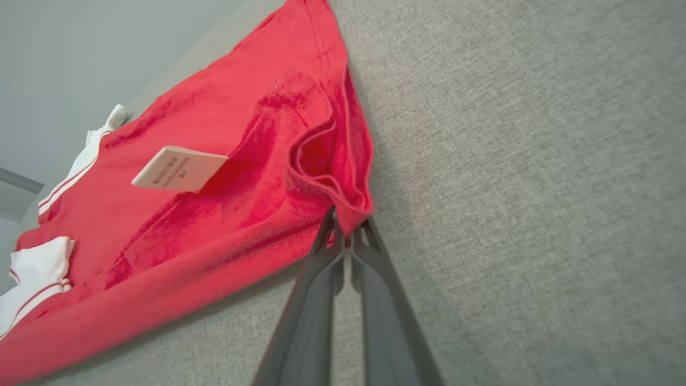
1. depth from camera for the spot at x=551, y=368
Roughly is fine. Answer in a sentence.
The camera is separated from the spot at x=551, y=368 by 8cm.
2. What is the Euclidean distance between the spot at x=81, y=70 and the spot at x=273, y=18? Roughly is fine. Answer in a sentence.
The vector from the spot at x=81, y=70 to the spot at x=273, y=18 has a length of 73cm.
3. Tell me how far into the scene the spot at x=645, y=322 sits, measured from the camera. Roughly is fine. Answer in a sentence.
The picture puts the spot at x=645, y=322 at a depth of 8cm.
